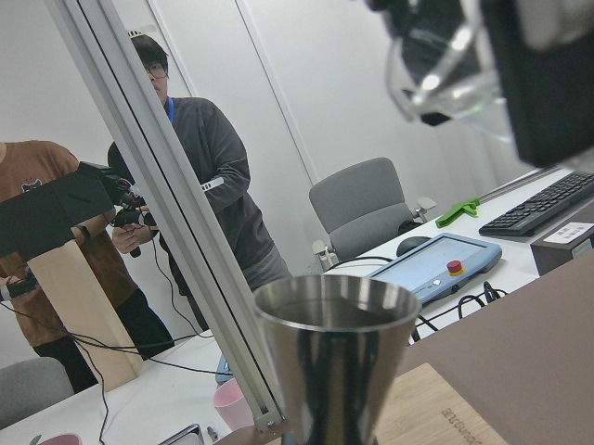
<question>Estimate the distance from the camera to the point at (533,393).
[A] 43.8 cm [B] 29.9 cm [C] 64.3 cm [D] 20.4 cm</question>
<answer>[A]</answer>
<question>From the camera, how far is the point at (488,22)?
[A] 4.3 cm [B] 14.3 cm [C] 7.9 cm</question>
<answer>[B]</answer>
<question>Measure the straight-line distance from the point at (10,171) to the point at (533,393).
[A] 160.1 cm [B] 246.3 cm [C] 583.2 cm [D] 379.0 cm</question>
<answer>[A]</answer>
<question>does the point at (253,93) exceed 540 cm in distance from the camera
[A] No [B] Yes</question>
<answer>[A]</answer>
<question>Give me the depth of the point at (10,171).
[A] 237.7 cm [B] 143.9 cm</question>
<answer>[B]</answer>
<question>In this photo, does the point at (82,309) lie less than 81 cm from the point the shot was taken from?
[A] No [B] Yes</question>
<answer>[A]</answer>
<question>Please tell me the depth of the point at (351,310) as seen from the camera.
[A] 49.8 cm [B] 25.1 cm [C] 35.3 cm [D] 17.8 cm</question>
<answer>[D]</answer>
